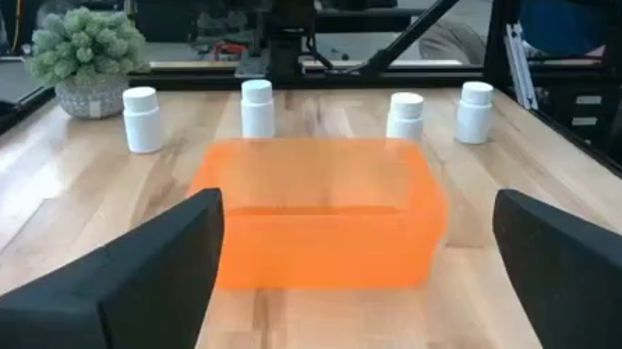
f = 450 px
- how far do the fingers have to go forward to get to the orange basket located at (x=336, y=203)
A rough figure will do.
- 300mm
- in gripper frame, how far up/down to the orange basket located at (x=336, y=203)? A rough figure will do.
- down 166mm
